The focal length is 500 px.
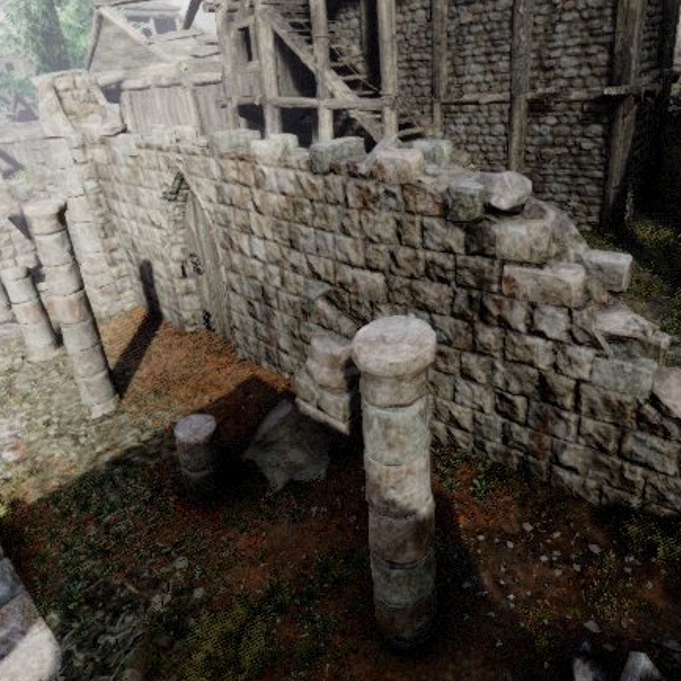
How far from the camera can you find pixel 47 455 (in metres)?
8.66

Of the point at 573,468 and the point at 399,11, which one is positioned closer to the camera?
the point at 573,468

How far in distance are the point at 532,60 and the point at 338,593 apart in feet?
40.5

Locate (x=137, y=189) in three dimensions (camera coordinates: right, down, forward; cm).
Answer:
(-434, -328, 1063)

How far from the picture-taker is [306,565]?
6030mm

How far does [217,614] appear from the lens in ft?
18.8

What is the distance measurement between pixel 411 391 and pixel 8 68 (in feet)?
193

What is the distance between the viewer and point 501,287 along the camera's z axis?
546 centimetres

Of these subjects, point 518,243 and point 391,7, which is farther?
point 391,7

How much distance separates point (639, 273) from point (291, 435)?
26.5 ft

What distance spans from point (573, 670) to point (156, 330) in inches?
407

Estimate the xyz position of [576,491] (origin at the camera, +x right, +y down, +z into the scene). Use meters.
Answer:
(2.80, 1.76, 6.04)

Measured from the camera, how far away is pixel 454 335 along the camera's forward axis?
6.21 meters

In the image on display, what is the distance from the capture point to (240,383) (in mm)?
9484

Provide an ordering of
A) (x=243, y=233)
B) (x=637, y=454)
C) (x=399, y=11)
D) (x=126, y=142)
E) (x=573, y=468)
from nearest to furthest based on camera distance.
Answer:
(x=637, y=454) → (x=573, y=468) → (x=243, y=233) → (x=126, y=142) → (x=399, y=11)

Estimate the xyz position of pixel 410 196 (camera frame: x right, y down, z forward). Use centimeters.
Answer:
(84, -172, 582)

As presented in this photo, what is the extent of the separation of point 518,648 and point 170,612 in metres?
3.60

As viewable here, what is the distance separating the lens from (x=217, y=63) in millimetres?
19821

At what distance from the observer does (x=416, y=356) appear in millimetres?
3265

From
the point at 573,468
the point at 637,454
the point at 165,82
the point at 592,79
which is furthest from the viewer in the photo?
the point at 165,82

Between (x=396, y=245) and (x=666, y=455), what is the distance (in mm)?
3690

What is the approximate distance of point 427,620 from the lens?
4.66m

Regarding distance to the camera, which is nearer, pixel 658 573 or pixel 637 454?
pixel 658 573
